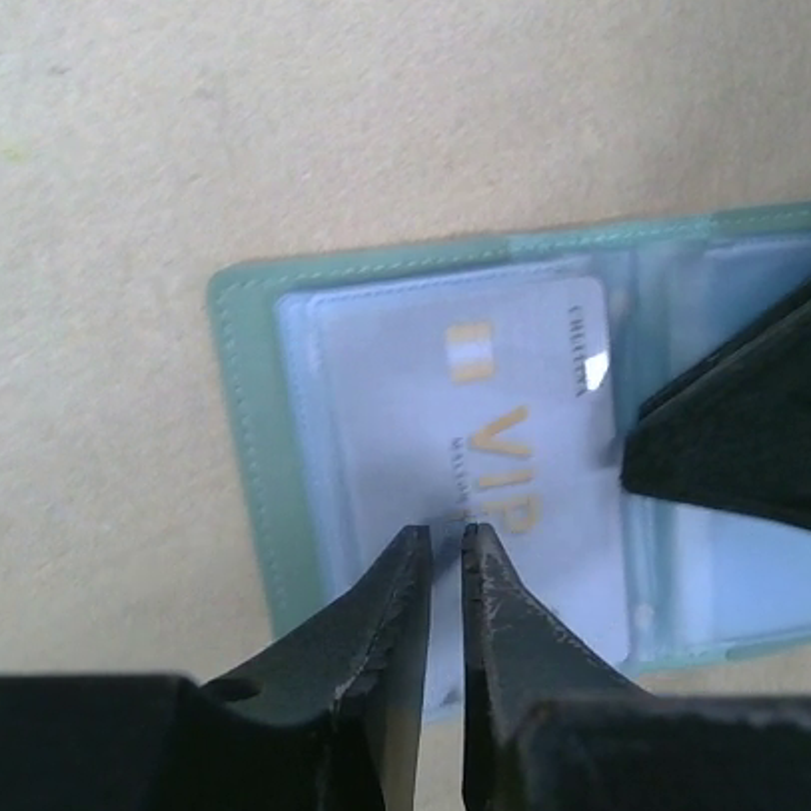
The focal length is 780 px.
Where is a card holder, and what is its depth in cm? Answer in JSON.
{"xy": [370, 364], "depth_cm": 15.6}
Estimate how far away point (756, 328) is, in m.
0.157
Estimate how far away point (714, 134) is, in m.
0.161
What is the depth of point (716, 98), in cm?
15.9
